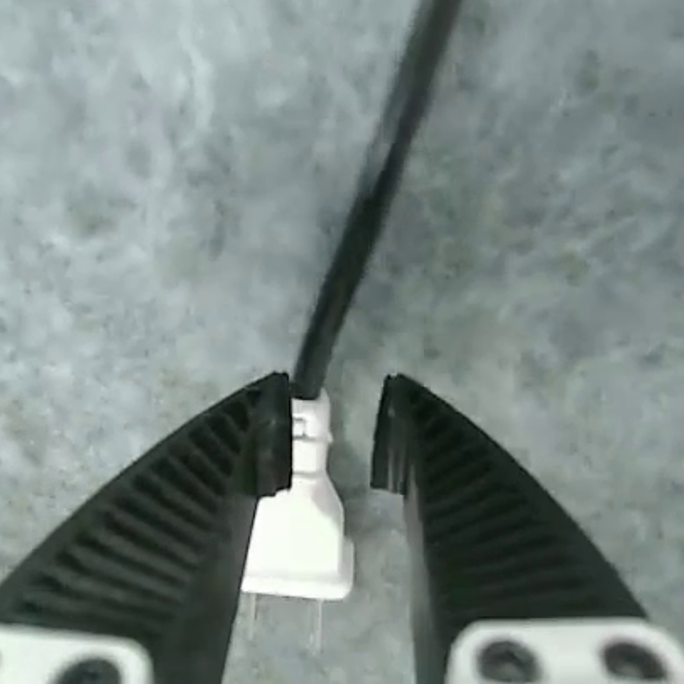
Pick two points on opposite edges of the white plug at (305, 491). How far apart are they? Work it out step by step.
Physical size ≈ 3.5 cm
Endpoints: (295, 596), (315, 401)
Apparent size = √((315 - 295)² + (596 - 401)²) = 196 px
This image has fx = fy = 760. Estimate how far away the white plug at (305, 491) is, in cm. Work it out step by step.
Distance from the camera = focal length × physical size / apparent size = 760 × 3.5 / 196 = 13.6 cm
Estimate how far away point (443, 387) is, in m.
0.14
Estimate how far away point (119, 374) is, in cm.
14.1
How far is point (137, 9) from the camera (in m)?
0.12
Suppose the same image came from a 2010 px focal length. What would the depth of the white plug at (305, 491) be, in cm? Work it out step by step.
Distance from the camera = focal length × physical size / apparent size = 2010 × 3.5 / 196 = 35.9 cm
